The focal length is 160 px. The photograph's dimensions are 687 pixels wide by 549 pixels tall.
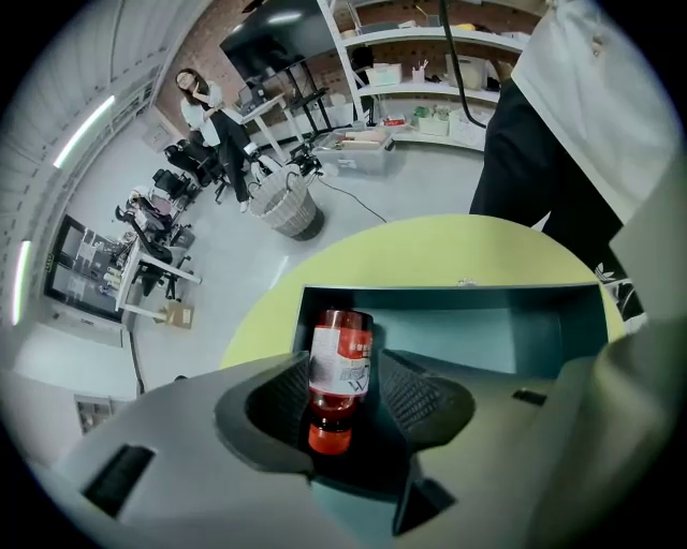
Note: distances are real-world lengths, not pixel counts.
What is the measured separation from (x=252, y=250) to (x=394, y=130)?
154.7 cm

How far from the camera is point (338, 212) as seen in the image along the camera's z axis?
114.7 cm

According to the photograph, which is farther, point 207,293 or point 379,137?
point 207,293

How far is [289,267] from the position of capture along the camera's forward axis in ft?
3.701

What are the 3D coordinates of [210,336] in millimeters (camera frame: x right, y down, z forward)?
(-1141, 546, 1118)

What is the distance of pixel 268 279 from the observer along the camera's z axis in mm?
1146

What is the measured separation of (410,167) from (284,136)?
2.117m

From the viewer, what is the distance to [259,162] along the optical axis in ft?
4.069

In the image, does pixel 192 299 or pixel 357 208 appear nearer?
pixel 357 208

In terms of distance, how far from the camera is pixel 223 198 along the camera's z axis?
6.676 feet

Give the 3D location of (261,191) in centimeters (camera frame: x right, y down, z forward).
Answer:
(-54.1, -54.3, 94.0)

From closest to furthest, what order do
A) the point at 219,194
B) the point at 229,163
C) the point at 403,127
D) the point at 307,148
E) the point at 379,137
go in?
the point at 379,137
the point at 403,127
the point at 229,163
the point at 307,148
the point at 219,194

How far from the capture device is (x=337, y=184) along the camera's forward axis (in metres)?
1.257

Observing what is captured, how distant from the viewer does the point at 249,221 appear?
4.997 ft

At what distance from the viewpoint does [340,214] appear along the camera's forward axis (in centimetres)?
113.4

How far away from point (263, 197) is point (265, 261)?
1.622ft

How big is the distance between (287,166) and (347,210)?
1.678 ft
